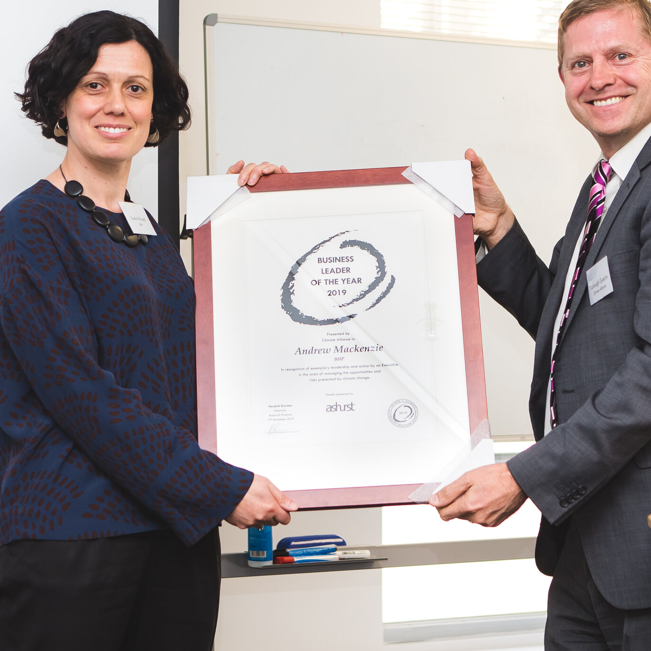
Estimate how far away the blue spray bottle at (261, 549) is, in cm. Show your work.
Opposite edges: (263, 525), (263, 567)
Real size ≈ 12.3 cm
Size in pixels = 567 - 525 = 42 px
Focal length ≈ 840 px
Distance = focal length · real size / size in pixels = 840 · 12.3 / 42 = 246.0 cm
